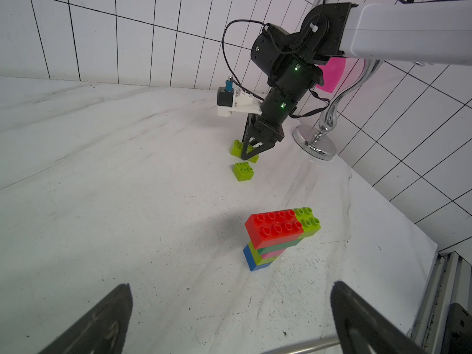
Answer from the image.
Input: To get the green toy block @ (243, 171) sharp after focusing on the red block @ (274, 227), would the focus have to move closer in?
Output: no
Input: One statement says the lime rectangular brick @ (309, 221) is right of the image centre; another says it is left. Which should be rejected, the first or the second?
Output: the second
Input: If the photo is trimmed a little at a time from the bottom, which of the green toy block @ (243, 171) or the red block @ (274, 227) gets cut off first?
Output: the red block
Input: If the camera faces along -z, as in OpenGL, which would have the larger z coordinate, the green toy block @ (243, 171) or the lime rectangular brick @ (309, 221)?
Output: the lime rectangular brick
